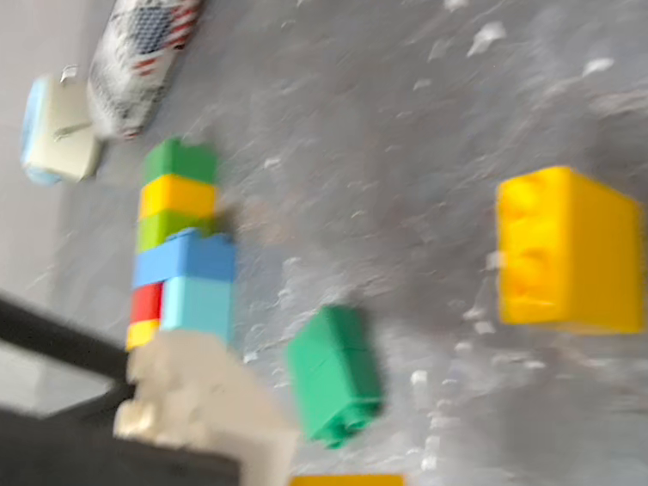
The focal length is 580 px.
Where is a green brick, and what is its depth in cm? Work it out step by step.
Location: (163, 224)
Opposite edges: (138, 235), (201, 218)
Size in the image = √((201 − 138)² + (235 − 218)²) = 65 px
Real size ≈ 3.7 cm
Distance from the camera = focal length × real size ÷ size in the image = 580 × 3.7 ÷ 65 = 33.0 cm
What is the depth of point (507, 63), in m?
0.19
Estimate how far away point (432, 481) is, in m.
0.19
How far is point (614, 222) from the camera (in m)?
0.14
